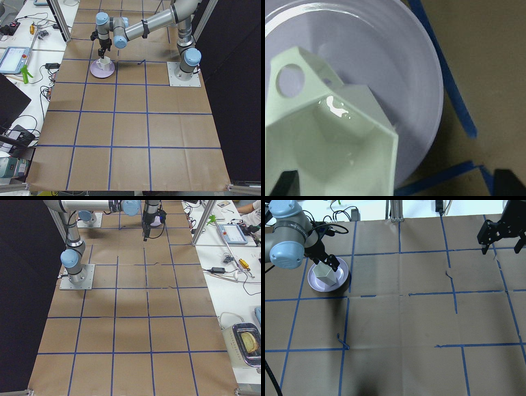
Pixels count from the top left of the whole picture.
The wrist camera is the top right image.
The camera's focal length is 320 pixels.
<question>Give the fingertip-relative position of the plate at <378, 31>, gripper frame. Round it. Spell it out.</question>
<answer>Left: one centimetre, up: seven centimetres, forward: twelve centimetres.</answer>
